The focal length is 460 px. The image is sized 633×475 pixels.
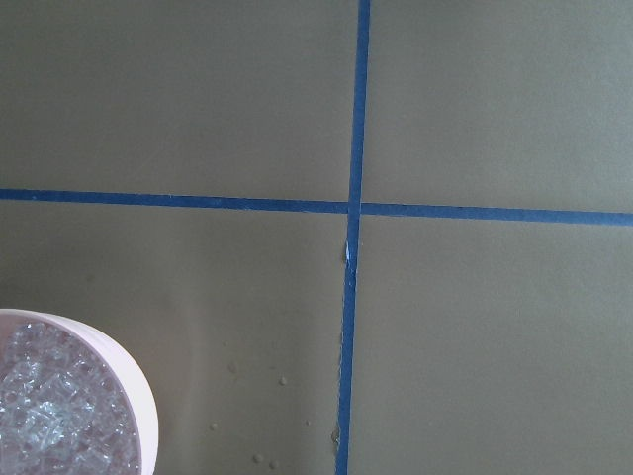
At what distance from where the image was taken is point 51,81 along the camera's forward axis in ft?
1.382

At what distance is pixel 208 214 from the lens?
0.403 m

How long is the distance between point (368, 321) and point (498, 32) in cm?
27.1

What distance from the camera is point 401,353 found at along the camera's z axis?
1.261 ft

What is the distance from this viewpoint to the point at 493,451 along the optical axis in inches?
14.77

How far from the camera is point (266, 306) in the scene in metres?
0.395

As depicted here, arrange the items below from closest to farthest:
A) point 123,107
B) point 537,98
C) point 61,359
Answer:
point 61,359
point 537,98
point 123,107

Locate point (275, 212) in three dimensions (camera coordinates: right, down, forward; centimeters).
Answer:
(-3.7, -2.1, 39.9)

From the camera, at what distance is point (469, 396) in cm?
37.9

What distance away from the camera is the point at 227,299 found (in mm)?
398

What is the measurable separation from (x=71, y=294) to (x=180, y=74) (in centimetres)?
22.0

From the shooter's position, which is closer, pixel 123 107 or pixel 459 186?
pixel 459 186

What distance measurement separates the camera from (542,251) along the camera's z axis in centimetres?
38.0

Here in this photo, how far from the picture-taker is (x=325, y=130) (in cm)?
39.9

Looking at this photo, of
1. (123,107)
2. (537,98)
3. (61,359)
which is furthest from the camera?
(123,107)

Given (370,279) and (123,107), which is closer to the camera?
(370,279)

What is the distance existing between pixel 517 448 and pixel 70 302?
1.323 ft

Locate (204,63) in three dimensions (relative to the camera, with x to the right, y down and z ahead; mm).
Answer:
(-102, -154, 410)

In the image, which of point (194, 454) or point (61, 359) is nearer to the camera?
point (61, 359)

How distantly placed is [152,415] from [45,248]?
7.51 inches

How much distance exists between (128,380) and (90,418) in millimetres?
77

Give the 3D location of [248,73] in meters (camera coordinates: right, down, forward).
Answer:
(-0.061, -0.144, 0.407)

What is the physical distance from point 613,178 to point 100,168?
0.443 metres
